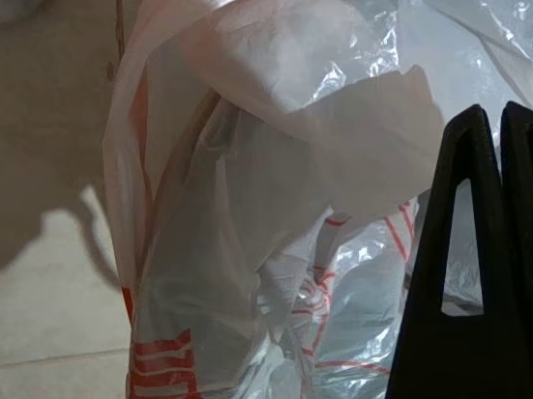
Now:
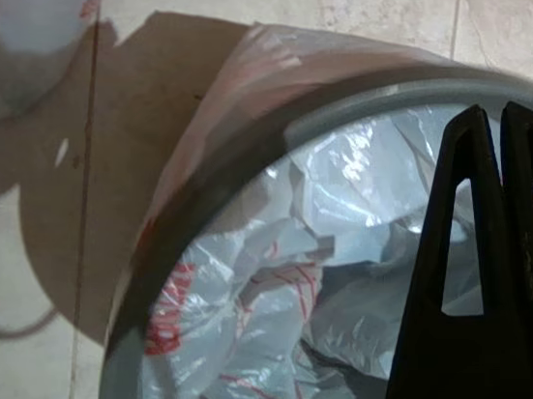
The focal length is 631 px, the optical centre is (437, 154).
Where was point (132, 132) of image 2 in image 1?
hidden
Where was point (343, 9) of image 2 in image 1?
out of view
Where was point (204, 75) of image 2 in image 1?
out of view
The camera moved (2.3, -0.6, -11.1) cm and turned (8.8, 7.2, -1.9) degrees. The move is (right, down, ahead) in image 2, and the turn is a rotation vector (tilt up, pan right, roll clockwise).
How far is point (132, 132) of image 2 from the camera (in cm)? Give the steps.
Match in image 1: hidden, so can't triangulate
Estimated depth ≈ 49.2 cm
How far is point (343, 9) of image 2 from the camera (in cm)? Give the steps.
Match in image 1: out of view, so can't triangulate
Estimated depth ≈ 55.4 cm
